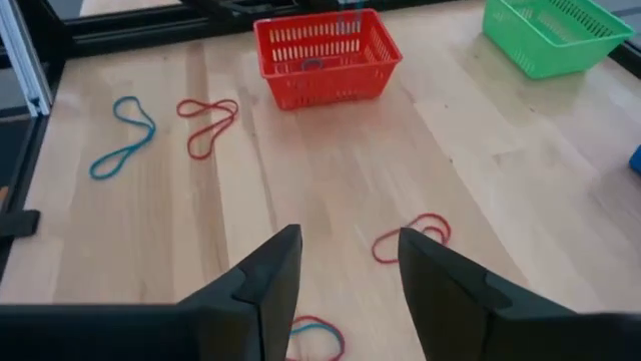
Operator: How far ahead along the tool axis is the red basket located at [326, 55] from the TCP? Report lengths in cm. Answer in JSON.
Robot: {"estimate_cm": 37.2}
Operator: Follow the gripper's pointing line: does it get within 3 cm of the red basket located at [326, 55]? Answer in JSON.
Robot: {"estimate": false}
